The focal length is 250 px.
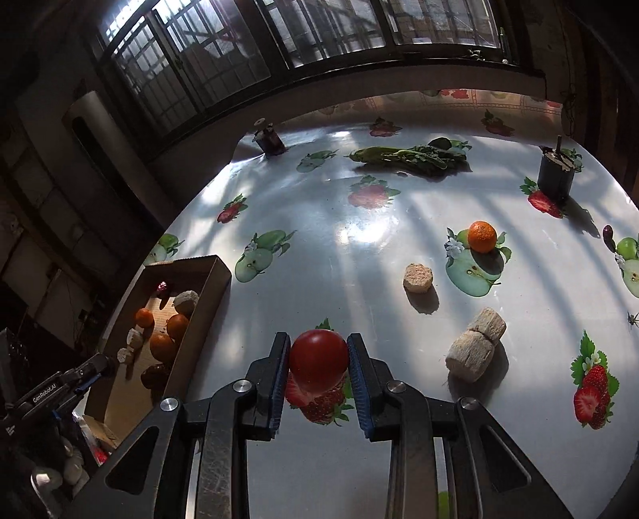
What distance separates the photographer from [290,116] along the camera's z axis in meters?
1.10

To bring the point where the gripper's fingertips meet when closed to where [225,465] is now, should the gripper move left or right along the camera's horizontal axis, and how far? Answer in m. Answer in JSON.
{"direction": "left", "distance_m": 0.023}

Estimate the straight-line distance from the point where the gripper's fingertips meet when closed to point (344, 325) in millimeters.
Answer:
93

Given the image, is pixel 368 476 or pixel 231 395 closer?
pixel 231 395

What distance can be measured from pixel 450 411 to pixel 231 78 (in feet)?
5.95

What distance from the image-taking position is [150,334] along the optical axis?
0.986 ft

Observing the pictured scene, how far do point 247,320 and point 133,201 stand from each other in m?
1.86

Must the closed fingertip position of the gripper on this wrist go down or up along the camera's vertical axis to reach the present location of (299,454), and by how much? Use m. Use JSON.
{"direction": "down", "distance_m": 0.107}

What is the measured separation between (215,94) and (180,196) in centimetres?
91.6

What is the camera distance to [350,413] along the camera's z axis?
6.66 inches

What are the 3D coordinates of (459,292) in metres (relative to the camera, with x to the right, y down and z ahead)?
(0.132, 0.015, 0.197)

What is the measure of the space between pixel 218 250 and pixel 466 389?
0.37m

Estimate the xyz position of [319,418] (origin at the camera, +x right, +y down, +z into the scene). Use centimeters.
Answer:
(0.3, 11.5, 17.4)

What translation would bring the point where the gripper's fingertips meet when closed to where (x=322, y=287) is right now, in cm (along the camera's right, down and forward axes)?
(0.6, -2.4, 12.5)

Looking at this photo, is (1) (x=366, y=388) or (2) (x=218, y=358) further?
(2) (x=218, y=358)

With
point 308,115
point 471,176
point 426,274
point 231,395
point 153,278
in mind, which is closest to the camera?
point 231,395

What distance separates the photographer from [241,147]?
23.88 inches

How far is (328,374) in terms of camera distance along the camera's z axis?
0.10 m

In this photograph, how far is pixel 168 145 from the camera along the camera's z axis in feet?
4.61

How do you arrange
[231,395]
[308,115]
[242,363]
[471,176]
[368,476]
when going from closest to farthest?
1. [231,395]
2. [368,476]
3. [242,363]
4. [471,176]
5. [308,115]

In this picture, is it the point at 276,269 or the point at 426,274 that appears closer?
the point at 426,274

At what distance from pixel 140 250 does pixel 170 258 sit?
1.26m

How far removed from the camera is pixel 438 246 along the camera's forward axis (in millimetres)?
235

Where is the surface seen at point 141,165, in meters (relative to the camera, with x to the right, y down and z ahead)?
(-1.360, -0.859, 1.419)

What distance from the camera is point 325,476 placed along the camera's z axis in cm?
14.1

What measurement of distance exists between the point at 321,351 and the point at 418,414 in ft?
0.18

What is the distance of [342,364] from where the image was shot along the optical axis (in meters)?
0.11
